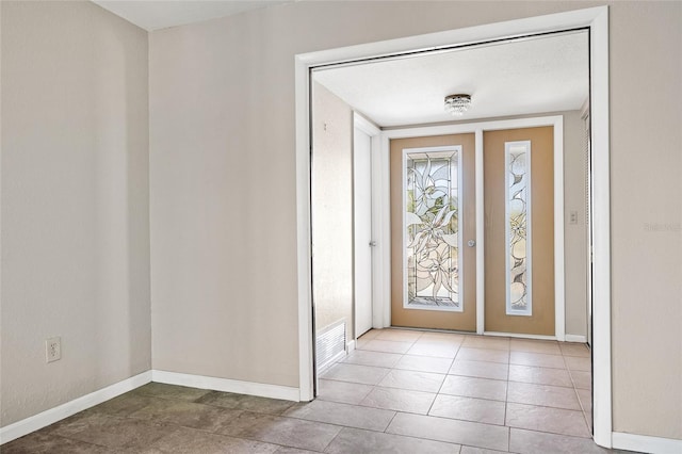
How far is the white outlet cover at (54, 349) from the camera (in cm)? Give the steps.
Edges: (52, 337), (53, 362)
True span ≈ 13.8 cm
Apparent span = √((53 − 52)² + (362 − 337)²) = 25 px
Focal length ≈ 460 px
Distance from the camera = focal length × true span ÷ apparent span = 460 × 13.8 ÷ 25 = 253.9 cm
